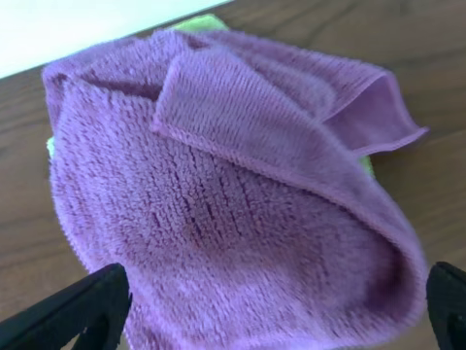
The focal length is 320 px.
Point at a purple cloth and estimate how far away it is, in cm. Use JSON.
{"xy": [218, 124], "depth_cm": 13.4}
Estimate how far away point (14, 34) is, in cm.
24.6
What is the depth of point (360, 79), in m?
0.197
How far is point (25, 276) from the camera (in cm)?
21.4
